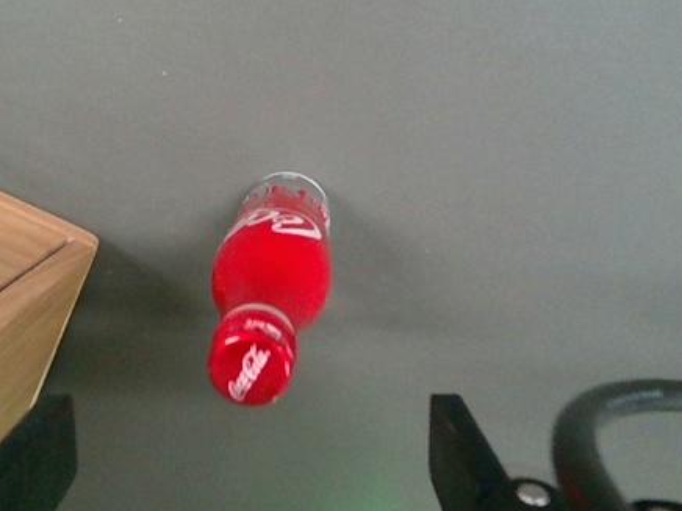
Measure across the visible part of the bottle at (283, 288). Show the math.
True size ≈ 4.9 cm
Opposite edges: (211, 286), (328, 290)
Size in the image = √((328 - 211)² + (290 - 286)²) = 117 px
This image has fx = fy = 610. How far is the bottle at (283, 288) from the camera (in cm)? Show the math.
Distance from the camera = focal length · true size / size in the image = 610 · 4.9 / 117 = 25.5 cm
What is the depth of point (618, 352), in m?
0.385
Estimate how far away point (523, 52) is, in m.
0.342
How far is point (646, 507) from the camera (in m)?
0.089
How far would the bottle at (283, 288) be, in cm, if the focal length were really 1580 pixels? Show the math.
Distance from the camera = focal length · true size / size in the image = 1580 · 4.9 / 117 = 66.2 cm
